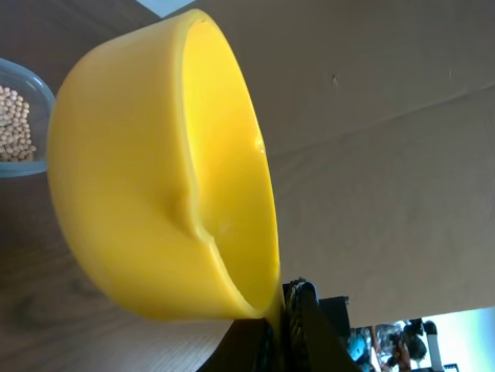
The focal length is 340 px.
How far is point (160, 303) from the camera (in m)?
0.078
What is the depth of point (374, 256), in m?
0.704
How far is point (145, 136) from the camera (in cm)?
6.9
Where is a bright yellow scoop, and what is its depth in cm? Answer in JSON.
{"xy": [158, 169], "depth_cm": 6.8}
